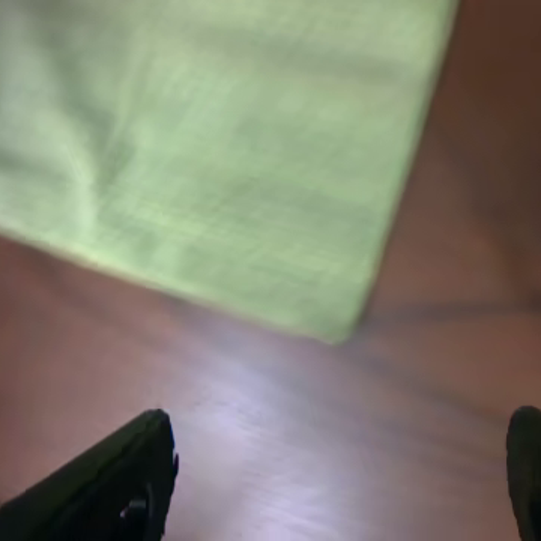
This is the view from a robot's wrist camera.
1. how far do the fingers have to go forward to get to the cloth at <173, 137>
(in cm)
19.5 centimeters
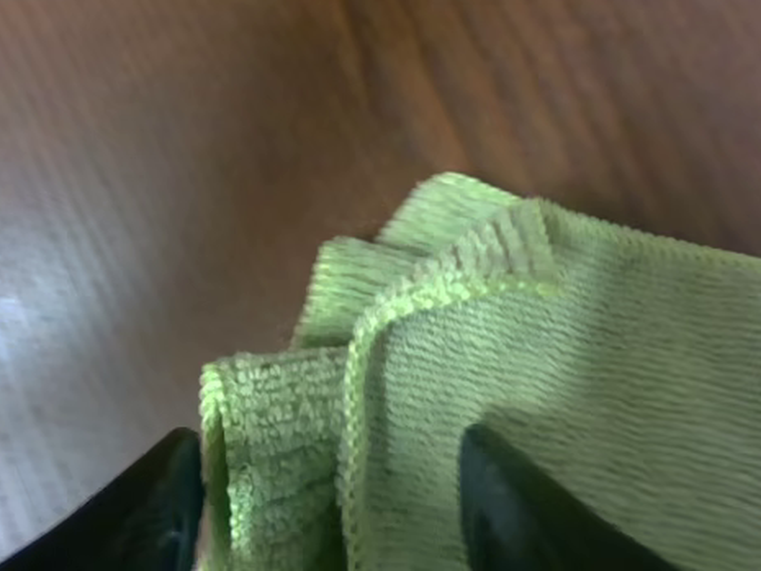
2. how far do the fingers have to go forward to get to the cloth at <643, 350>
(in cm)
3.9 centimeters
